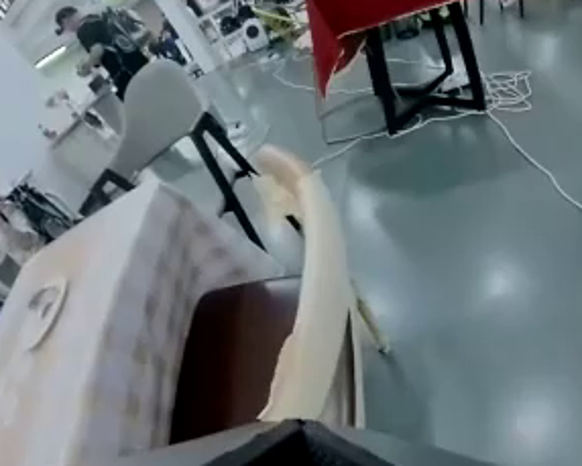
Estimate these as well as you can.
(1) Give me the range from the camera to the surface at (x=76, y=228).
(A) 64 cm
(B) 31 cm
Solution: A
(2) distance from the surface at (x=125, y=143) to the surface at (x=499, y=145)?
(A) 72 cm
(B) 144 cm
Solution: B
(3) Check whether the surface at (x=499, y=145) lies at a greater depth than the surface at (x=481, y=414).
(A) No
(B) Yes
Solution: B
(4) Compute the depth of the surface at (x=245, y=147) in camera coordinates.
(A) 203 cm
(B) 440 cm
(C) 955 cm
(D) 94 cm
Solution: A
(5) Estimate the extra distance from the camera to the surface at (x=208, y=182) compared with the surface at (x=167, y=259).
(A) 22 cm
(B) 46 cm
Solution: B
